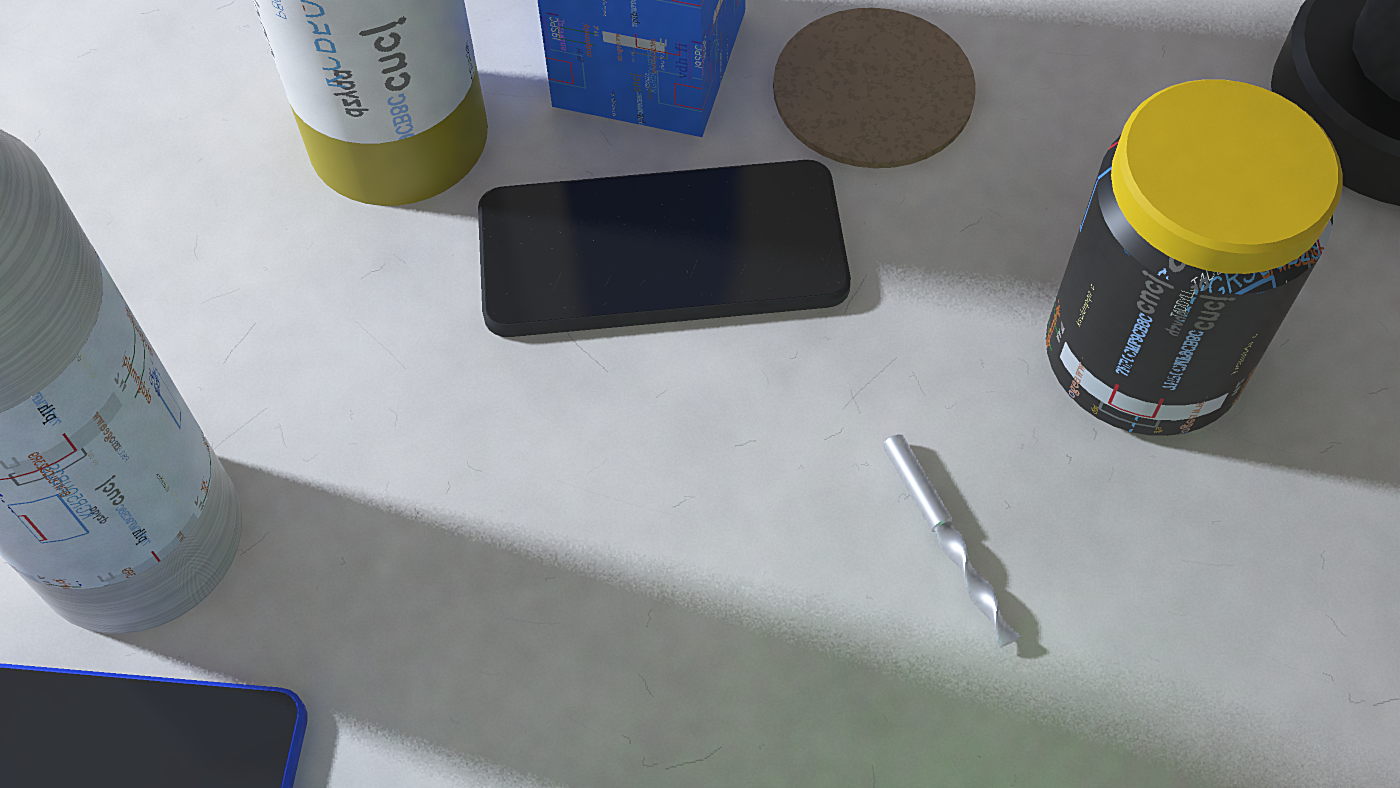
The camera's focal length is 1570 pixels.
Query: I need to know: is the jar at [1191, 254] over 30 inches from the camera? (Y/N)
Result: N
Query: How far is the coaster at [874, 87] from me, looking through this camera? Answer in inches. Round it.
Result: Close to 26 inches.
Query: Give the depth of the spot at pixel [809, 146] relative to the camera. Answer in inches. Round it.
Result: Depth: 26 inches.
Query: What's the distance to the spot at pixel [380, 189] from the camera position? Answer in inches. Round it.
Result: 25 inches.
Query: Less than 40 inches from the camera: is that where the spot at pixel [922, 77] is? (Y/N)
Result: Y
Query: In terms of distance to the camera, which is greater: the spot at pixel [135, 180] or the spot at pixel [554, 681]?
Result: The more distant is the spot at pixel [135, 180].
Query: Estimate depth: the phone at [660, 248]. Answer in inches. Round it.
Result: 24 inches or so.
